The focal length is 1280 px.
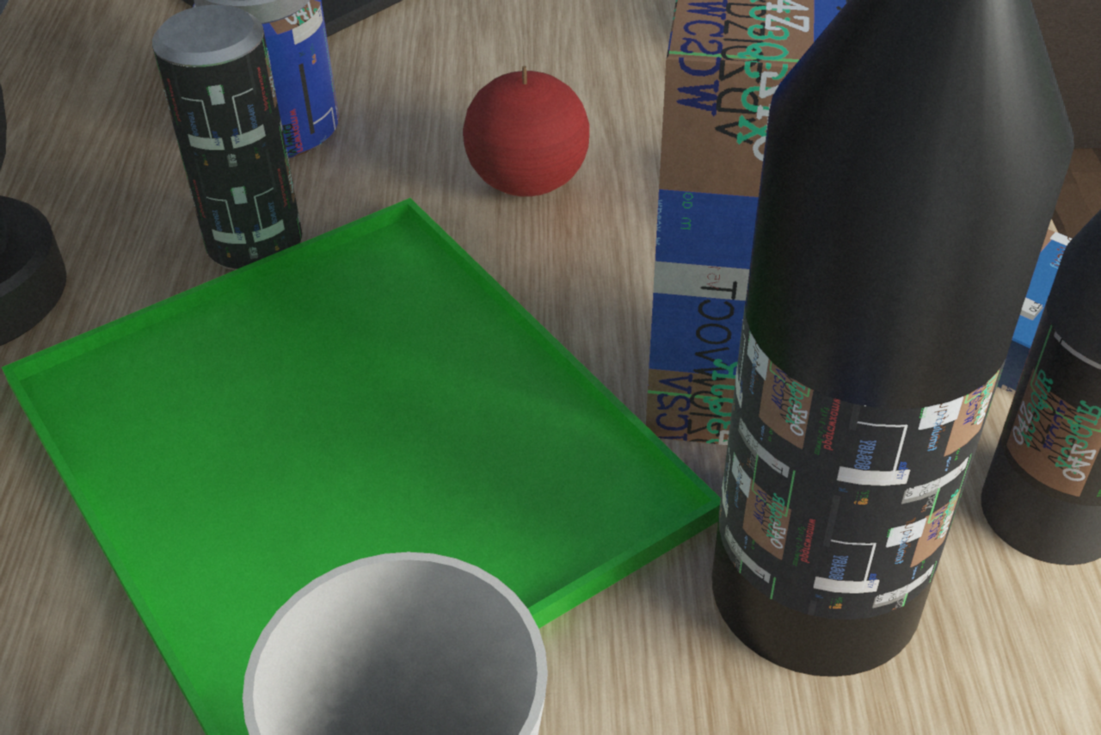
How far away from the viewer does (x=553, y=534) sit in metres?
0.56

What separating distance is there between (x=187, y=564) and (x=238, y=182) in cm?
20.3

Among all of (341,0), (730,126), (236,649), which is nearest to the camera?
(730,126)

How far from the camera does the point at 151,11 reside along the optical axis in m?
0.90

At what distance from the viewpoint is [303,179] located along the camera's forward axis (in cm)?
75.4

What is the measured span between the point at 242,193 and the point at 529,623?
342mm

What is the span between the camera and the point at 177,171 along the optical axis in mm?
762

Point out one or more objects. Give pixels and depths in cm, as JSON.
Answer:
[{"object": "can", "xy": [229, 132], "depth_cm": 62.9}]

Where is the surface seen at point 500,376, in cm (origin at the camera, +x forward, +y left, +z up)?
(63.1, 2.5, -0.4)

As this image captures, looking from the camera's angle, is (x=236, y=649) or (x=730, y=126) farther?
(x=236, y=649)

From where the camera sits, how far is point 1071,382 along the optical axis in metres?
0.49

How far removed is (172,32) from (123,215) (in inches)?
5.99

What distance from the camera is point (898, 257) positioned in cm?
36.2

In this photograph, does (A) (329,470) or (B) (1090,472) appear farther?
(A) (329,470)

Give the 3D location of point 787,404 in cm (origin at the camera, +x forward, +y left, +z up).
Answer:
(42.3, -7.8, -1.2)

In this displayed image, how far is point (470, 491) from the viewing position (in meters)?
0.58

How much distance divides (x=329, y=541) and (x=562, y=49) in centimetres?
42.4

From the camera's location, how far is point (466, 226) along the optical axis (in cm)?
72.0
